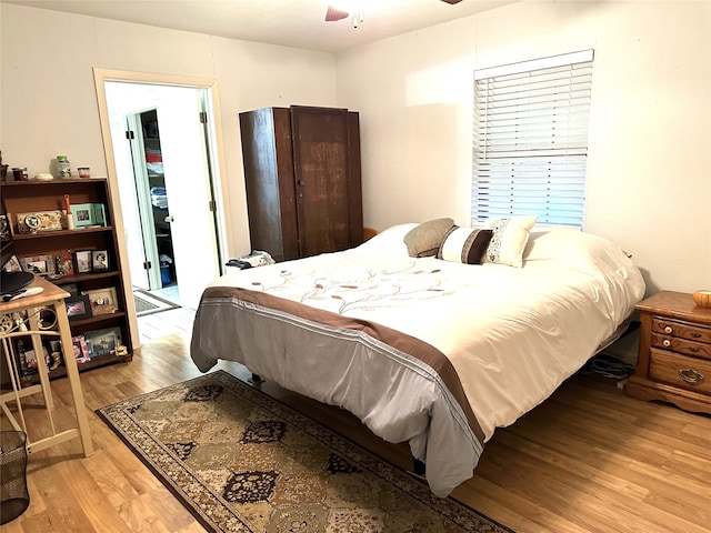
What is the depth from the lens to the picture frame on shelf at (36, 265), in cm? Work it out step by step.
Edge pixels: (21, 265), (55, 265)
Physical size across the view ≈ 23.4 cm
Apparent size = 55 − 21 = 34 px
Focal length ≈ 480 px
Distance from the camera = focal length × physical size / apparent size = 480 × 23.4 / 34 = 330.4 cm
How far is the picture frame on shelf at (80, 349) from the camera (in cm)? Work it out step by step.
Edge pixels: (76, 336), (85, 363)
Physical size across the view ≈ 20.7 cm
Apparent size = √((85 − 76)² + (363 − 336)²) = 28 px
Distance from the camera = focal length × physical size / apparent size = 480 × 20.7 / 28 = 354.9 cm
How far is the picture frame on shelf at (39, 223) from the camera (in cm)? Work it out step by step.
Edge pixels: (16, 224), (62, 220)
Physical size across the view ≈ 31.9 cm
Apparent size = √((62 − 16)² + (224 − 220)²) = 46 px
Distance from the camera = focal length × physical size / apparent size = 480 × 31.9 / 46 = 332.9 cm
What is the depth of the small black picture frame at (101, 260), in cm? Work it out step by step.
Edge pixels: (100, 250), (100, 271)
Physical size across the view ≈ 16.2 cm
Apparent size = 271 − 250 = 21 px
Distance from the camera = focal length × physical size / apparent size = 480 × 16.2 / 21 = 370.3 cm
